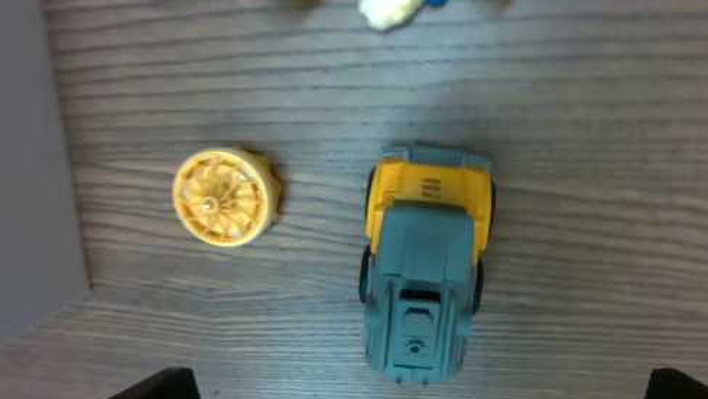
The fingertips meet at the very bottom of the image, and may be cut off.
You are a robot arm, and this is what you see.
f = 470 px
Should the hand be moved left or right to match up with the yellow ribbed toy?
Left
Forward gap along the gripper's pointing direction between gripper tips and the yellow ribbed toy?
0.152 meters
